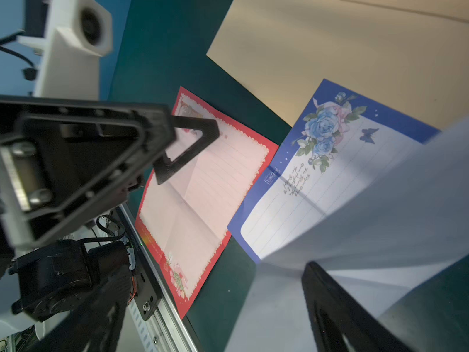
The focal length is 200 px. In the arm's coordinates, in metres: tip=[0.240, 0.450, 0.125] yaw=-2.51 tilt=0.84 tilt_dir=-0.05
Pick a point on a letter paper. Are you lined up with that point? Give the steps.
Letter paper: pixel (309, 189)
Where the gripper would land if it went straight down: (290, 229)
Offset right in the image ≈ 0.016 m
Offset up in the image ≈ 0.035 m
Image right, in the arm's axes = (cos(yaw), sin(yaw)) = (cos(-2.51), sin(-2.51)) = (-0.807, -0.590)
Image up, in the arm's axes = (-sin(yaw), cos(yaw)) = (0.590, -0.807)
Move = offset right × image right + offset up × image up = 0.016 × (-0.807, -0.590) + 0.035 × (0.590, -0.807) = (0.008, -0.038) m
New position = tip + move = (0.240, 0.450) + (0.008, -0.038) = (0.248, 0.412) m
Distance to move = √(0.008² + (-0.038)²) = 0.039 m
Lined up (within 0.02 m)? 0.039 ≥ 0.02, so no
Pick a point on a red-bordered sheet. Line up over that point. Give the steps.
Red-bordered sheet: pixel (201, 189)
Where the gripper would land if it went straight down: (290, 229)
Offset right in the image ≈ -0.107 m
Offset up in the image ≈ 0.028 m
Image right, in the arm's axes = (cos(yaw), sin(yaw)) = (cos(-2.51), sin(-2.51)) = (-0.807, -0.590)
Image up, in the arm's axes = (-sin(yaw), cos(yaw)) = (0.590, -0.807)
Move = offset right × image right + offset up × image up = -0.107 × (-0.807, -0.590) + 0.028 × (0.590, -0.807) = (0.103, 0.041) m
New position = tip + move = (0.240, 0.450) + (0.103, 0.041) = (0.343, 0.491) m
Distance to move = √(0.103² + 0.041²) = 0.111 m
Lined up to begin with (within 0.02 m)? 0.111 ≥ 0.02, so no
